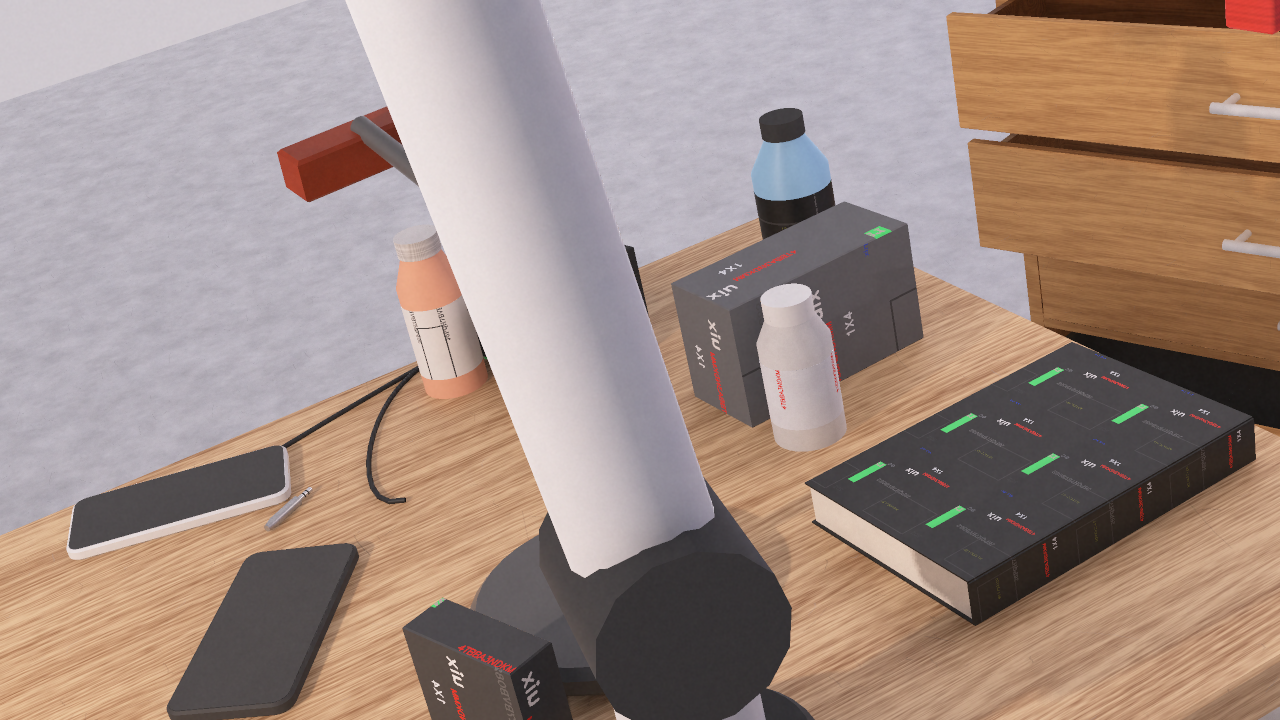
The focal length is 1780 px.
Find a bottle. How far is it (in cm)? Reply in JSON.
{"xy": [799, 371], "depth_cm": 103.7}
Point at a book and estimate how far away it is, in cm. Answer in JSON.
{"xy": [1029, 478], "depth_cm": 94.2}
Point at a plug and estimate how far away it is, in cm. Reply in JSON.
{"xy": [286, 510], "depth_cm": 111.4}
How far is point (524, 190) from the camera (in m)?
0.625
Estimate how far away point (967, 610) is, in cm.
89.0
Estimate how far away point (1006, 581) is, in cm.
88.8
